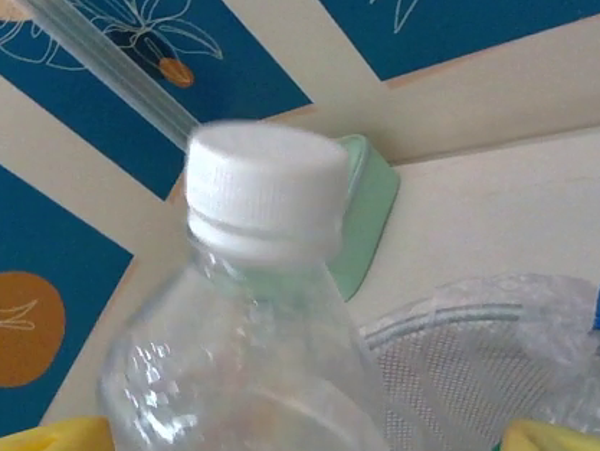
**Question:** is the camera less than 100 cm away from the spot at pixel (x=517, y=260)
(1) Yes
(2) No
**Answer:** (1)

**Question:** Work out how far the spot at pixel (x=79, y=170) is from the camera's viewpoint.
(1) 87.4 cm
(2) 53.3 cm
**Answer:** (1)

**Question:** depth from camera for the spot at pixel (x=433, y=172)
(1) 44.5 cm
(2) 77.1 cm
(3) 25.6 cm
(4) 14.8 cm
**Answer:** (2)

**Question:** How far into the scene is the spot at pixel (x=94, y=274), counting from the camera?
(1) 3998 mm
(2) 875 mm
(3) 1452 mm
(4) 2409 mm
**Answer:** (2)

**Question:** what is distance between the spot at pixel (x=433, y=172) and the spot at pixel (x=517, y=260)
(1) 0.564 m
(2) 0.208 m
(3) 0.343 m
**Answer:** (2)

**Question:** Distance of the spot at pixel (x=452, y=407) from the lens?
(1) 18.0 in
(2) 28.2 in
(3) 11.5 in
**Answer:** (3)

